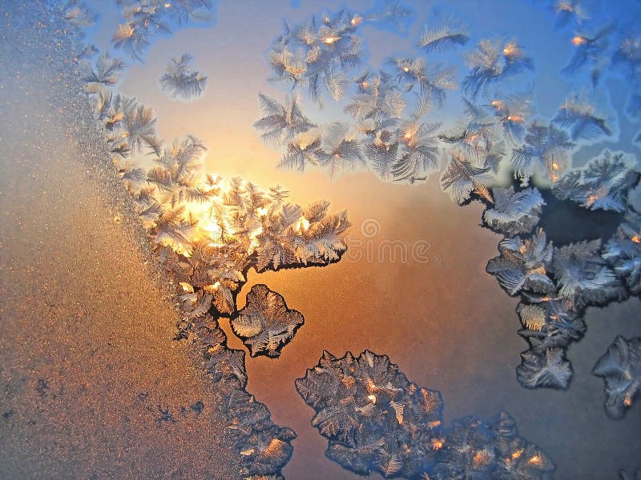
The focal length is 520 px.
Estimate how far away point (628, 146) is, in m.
0.11
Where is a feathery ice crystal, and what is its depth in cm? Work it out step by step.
Pixel: (266, 322)
Edge pixels: (260, 285), (272, 356)
Apparent span = √((272 − 260)² + (356 − 285)²) = 72 px
Physical span ≈ 1.5 cm
Distance = focal length × physical span / apparent span = 520 × 1.5 / 72 = 10.8 cm
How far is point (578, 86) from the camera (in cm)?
10.7
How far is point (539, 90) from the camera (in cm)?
10.8
